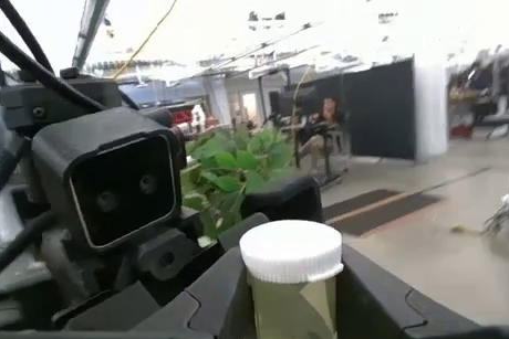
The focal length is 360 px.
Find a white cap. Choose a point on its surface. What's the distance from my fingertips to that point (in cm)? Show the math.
Where the fingertips would meet: pixel (283, 262), depth ≈ 10.9 cm
White cap: pixel (291, 249), depth ≈ 8.9 cm
Ahead = object depth - fingertip depth = 8.9 - 10.9 = -2.0 cm
Right of the fingertips ≈ 0.0 cm
Down from the fingertips ≈ -0.7 cm
Straight-line distance = √(ahead² + right² + down²) = √((-2.0)² + 0.0² + (-0.7)²) = 2.1 cm
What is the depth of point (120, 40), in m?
4.650
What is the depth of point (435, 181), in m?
4.569
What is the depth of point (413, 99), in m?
4.512
